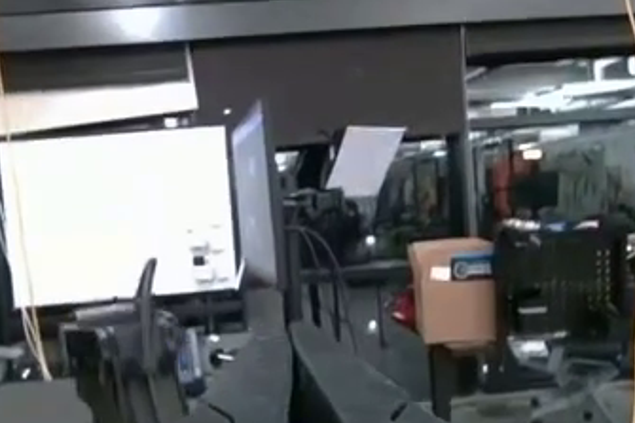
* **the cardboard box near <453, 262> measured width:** 0.27 m.
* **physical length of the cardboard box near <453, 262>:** 0.39 m.
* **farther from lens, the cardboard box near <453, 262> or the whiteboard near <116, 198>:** The whiteboard.
